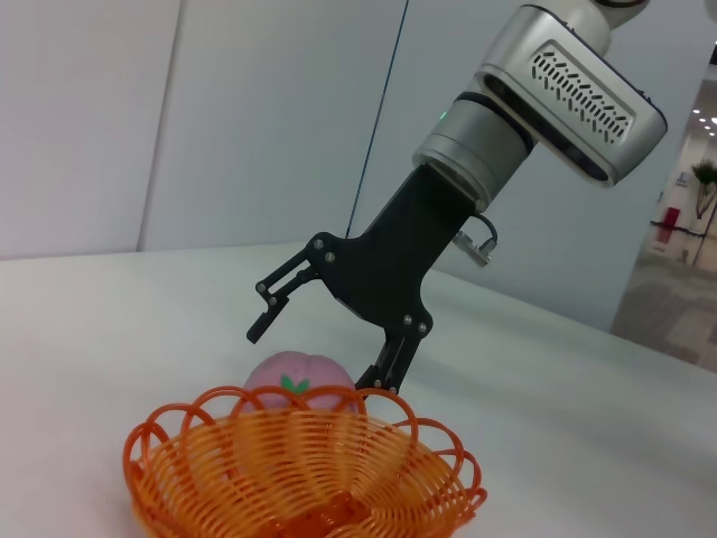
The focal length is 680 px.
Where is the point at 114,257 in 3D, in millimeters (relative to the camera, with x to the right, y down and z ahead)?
(-218, -14, 633)

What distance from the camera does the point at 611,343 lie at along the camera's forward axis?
0.80 metres

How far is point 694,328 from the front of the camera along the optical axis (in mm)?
2541

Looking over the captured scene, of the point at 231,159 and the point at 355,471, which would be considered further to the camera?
the point at 231,159

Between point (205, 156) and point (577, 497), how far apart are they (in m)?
0.48

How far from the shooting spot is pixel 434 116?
0.94m

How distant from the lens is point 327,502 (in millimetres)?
324

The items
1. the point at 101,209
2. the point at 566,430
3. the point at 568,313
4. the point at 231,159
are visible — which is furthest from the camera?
the point at 568,313

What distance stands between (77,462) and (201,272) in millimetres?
348

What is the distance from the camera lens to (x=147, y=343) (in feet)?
1.52

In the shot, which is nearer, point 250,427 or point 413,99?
point 250,427

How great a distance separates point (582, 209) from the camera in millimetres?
890

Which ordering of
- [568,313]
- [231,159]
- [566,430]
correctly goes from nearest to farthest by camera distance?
[566,430] < [231,159] < [568,313]

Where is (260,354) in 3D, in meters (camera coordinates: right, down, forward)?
(-0.065, 0.060, 0.493)

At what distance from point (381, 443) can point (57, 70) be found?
0.39 meters

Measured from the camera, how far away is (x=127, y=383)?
401 mm

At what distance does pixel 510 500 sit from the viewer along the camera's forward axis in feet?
1.26

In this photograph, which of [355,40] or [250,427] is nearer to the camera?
[250,427]

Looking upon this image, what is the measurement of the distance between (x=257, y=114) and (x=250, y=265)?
165 mm

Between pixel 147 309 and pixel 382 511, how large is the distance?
10.74 inches

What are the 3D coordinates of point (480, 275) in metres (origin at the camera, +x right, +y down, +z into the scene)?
(0.178, 0.004, 0.943)

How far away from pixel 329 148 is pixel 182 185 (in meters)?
0.25

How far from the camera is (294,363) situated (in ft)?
1.23
